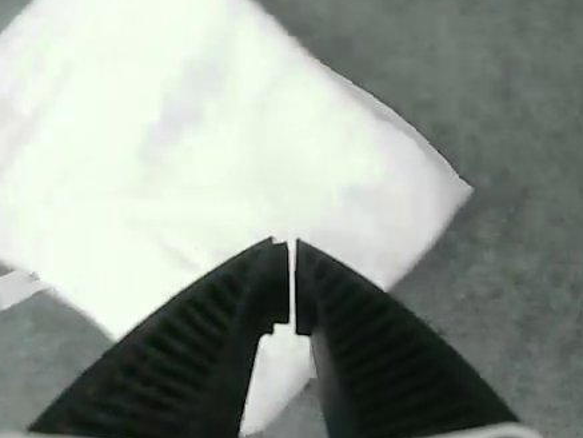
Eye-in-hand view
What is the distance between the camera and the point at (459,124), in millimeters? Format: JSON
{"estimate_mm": 254}
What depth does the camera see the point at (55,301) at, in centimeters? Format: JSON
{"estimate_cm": 26.8}
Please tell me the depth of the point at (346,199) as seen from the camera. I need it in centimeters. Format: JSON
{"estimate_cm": 23.7}
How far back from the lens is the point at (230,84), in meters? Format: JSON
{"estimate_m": 0.240}
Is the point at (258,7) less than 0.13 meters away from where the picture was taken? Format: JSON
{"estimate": false}
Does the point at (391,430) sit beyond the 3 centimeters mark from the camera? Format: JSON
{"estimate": true}
